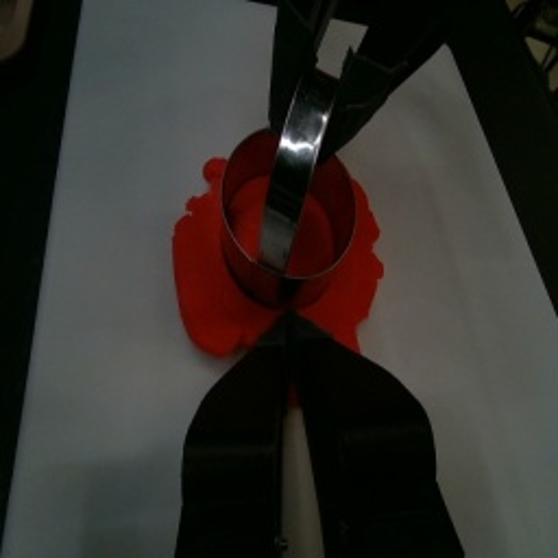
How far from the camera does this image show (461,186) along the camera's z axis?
21.6 cm

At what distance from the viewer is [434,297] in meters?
0.185

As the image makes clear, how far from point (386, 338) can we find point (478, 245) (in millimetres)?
84

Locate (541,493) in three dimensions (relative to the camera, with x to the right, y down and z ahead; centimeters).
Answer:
(12.8, 7.8, 16.6)

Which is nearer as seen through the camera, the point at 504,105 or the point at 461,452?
the point at 461,452

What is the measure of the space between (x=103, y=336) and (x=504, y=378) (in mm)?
197

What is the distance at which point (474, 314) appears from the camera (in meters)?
0.188

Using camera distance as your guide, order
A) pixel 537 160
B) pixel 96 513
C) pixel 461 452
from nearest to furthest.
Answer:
pixel 96 513
pixel 461 452
pixel 537 160

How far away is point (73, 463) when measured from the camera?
0.123 m

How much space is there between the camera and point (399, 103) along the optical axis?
0.224 metres

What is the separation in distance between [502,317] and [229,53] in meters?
0.195

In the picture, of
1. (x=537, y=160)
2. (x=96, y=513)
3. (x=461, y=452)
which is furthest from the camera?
(x=537, y=160)

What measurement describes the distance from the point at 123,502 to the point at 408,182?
19.0cm

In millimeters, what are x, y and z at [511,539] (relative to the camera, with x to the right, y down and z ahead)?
(106, 89, 155)

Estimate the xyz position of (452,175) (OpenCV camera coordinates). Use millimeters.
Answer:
(110, -51, 217)

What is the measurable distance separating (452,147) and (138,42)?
19.8cm

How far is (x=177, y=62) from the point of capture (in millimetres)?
188

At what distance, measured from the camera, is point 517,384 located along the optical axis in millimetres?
182

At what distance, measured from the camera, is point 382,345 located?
0.168 m

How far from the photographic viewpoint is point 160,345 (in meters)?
0.142

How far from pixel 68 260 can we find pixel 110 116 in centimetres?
6.0

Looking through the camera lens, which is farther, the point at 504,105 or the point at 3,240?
the point at 504,105
